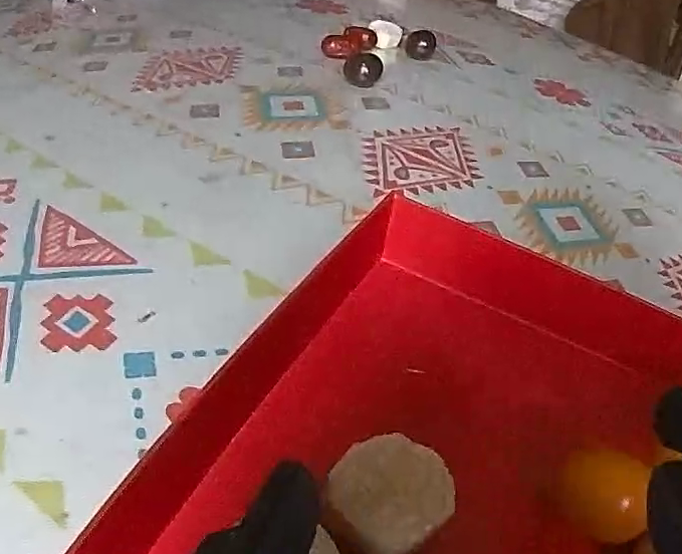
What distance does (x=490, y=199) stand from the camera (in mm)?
331

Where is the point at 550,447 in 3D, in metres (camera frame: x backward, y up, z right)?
(-0.202, -0.060, 0.072)

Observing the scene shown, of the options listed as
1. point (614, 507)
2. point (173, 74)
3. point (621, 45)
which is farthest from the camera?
point (621, 45)

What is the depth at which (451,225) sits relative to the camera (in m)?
0.24

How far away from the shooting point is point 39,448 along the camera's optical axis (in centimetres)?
18.2

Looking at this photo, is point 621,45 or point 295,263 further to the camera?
point 621,45

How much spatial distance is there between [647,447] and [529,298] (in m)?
0.08

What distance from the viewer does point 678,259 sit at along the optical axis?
1.032 feet

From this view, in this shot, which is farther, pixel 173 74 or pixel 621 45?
pixel 621 45

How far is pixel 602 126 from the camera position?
1.465ft

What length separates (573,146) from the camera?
40.4 cm

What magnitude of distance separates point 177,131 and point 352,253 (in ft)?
0.54

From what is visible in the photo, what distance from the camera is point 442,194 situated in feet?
1.07

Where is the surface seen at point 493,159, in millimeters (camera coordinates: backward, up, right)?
(-367, 73, 92)

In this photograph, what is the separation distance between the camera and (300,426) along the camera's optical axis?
0.652 ft

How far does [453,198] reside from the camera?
12.80 inches

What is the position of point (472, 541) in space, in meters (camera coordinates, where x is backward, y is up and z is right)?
(-0.172, -0.080, 0.037)

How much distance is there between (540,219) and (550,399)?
13.4cm

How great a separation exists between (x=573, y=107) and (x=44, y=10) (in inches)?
19.09

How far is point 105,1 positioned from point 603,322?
0.53 meters

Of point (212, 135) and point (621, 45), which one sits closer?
point (212, 135)

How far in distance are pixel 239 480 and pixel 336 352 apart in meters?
0.06

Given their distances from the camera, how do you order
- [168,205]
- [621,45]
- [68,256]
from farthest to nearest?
[621,45]
[168,205]
[68,256]
